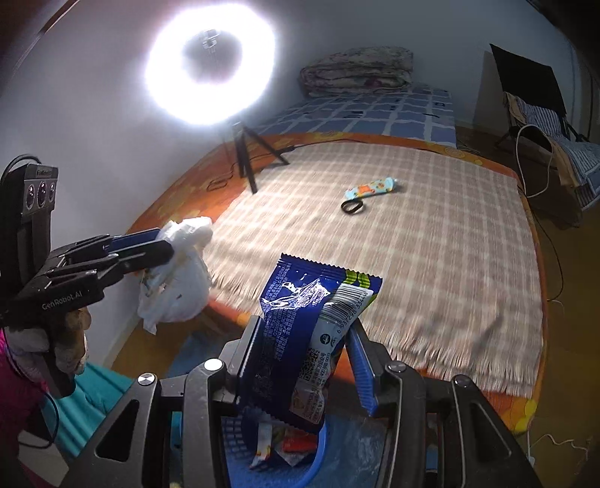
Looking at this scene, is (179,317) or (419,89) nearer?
(179,317)

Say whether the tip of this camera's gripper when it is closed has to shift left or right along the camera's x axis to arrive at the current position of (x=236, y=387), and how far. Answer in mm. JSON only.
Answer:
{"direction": "left", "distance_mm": 25}

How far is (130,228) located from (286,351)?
92.2 centimetres

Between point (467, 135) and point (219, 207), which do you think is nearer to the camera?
point (219, 207)

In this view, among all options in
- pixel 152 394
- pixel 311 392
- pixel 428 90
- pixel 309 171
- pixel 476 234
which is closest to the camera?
pixel 152 394

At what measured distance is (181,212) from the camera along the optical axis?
0.622 metres

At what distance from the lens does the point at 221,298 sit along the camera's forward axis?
36.9 cm

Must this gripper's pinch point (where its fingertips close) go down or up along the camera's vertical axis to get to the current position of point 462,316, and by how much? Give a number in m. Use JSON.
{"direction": "down", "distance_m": 0.036}

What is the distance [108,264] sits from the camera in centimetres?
11.3

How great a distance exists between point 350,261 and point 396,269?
0.071 metres

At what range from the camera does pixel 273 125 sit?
39.95 inches

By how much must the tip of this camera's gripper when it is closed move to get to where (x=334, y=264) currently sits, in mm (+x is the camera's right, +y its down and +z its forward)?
(47, -32, 220)

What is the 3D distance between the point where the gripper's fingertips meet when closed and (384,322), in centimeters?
18.5

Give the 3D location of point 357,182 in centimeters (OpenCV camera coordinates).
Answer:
(11.7, -16.8, 46.4)

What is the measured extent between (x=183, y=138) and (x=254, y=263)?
0.820m

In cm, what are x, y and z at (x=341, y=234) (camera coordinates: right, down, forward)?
(6.6, -4.6, 38.3)

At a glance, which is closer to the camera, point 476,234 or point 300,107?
point 476,234

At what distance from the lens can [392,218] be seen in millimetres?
378

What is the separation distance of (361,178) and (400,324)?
331 mm

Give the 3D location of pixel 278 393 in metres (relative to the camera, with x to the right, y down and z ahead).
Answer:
(-0.013, 0.069, 0.106)

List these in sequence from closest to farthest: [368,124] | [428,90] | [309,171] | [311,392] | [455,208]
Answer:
[311,392], [455,208], [309,171], [368,124], [428,90]

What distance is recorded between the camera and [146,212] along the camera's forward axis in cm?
74.7

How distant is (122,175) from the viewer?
0.637 metres

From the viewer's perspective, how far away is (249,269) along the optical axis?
0.388 m

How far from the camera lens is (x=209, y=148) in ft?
3.092

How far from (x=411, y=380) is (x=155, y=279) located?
0.172 metres

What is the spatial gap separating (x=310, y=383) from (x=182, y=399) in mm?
64
